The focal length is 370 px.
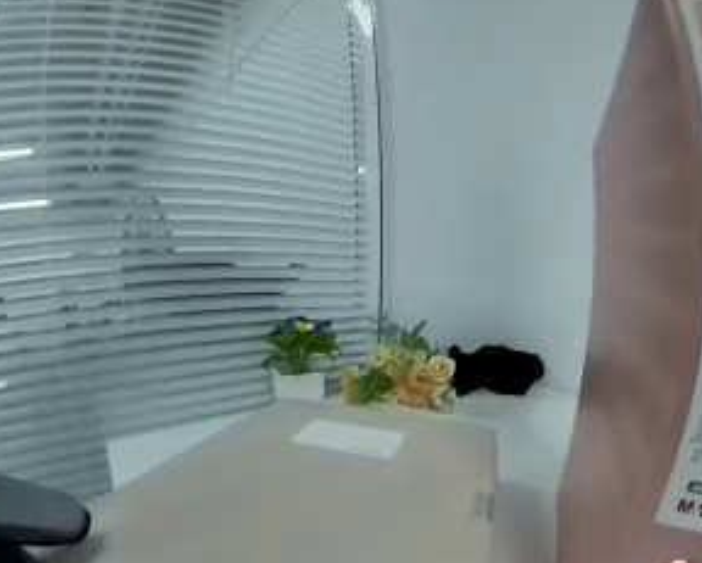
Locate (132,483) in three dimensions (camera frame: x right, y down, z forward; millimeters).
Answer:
(-144, 126, 189)

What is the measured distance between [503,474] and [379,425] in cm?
17.2

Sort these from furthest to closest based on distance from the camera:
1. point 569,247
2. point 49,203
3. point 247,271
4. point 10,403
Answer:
point 569,247 → point 247,271 → point 49,203 → point 10,403

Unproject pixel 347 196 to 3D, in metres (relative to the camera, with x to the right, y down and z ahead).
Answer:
(-0.005, -0.160, 0.728)

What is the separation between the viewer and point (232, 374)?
54.6cm

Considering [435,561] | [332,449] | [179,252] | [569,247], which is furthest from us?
[569,247]

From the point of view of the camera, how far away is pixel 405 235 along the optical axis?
0.743m

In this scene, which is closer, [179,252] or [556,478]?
[556,478]

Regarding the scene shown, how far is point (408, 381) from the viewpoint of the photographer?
56.3cm

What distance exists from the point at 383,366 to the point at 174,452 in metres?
0.338

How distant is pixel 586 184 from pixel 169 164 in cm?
72.8

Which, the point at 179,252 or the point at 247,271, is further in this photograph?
the point at 247,271

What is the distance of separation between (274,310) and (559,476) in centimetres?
47.1

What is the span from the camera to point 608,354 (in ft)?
0.718

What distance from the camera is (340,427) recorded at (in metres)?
0.307

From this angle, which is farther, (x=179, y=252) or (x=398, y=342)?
(x=398, y=342)

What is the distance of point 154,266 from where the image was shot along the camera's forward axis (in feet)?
1.590

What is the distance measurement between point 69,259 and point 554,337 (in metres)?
0.856

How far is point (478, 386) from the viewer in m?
0.697

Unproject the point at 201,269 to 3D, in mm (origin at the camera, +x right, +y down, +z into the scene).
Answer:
(-217, -26, 530)

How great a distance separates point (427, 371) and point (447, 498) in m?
0.352

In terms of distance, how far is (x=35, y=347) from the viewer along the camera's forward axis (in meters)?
0.367

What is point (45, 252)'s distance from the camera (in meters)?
0.392
